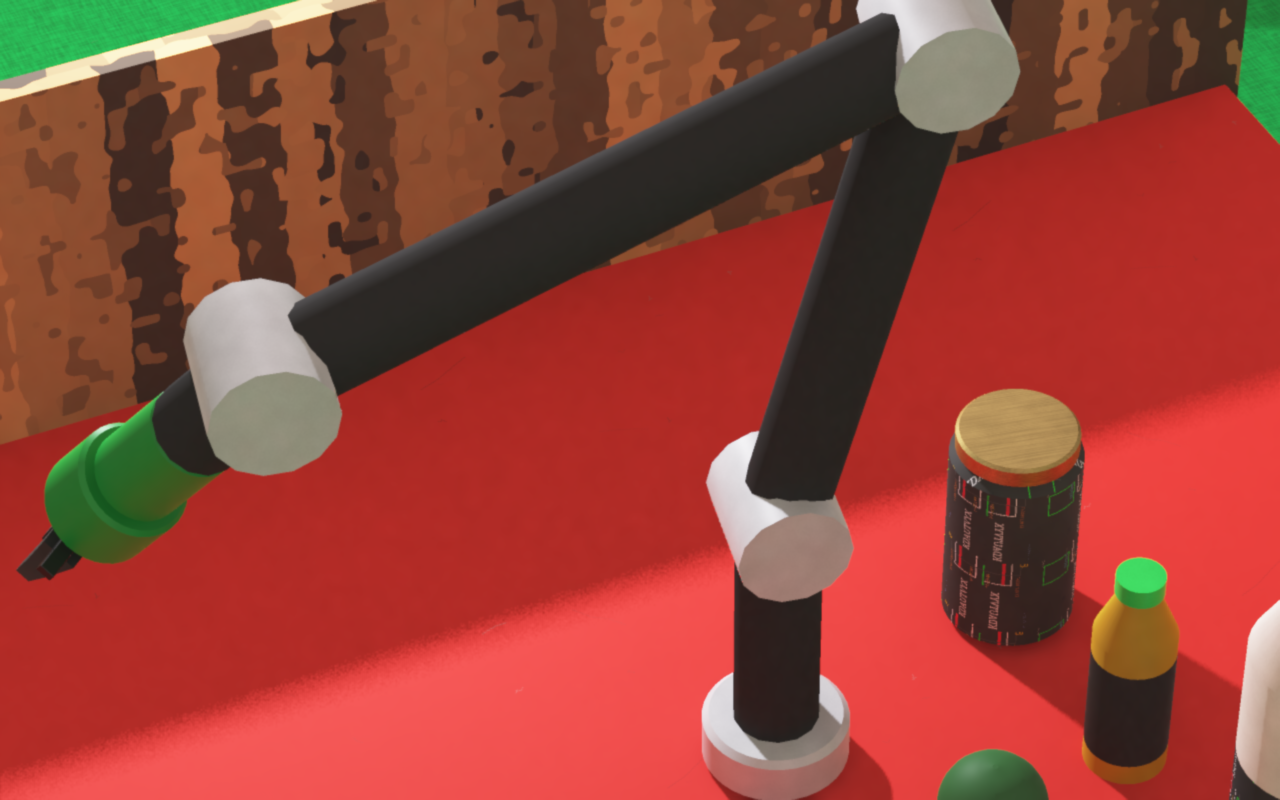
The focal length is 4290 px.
From the image, the width of the bottle at 1131,677 is estimated at 5 cm.
A gripper closing on the jar at 1012,517 needs an opening of about 8 cm.
The longest visible dimension of the jar at 1012,517 is 16 cm.
